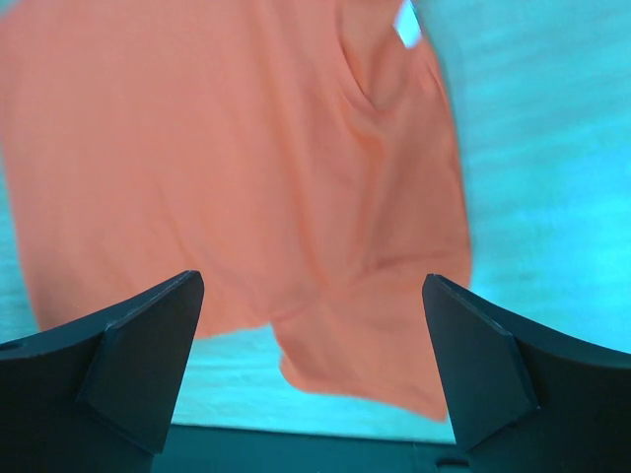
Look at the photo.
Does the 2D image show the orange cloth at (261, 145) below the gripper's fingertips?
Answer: No.
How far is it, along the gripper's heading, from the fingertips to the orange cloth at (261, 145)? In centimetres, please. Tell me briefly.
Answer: About 20.7 centimetres.
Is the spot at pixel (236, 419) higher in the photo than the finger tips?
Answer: No.
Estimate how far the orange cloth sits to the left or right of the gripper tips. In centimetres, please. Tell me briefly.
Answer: 4.9 centimetres left or so.
